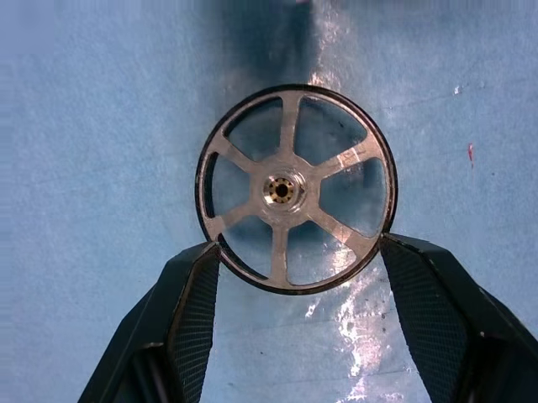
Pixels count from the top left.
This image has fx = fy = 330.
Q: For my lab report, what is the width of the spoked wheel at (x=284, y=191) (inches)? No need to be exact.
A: 4 inches
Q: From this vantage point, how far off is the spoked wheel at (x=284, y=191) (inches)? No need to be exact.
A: 5 inches
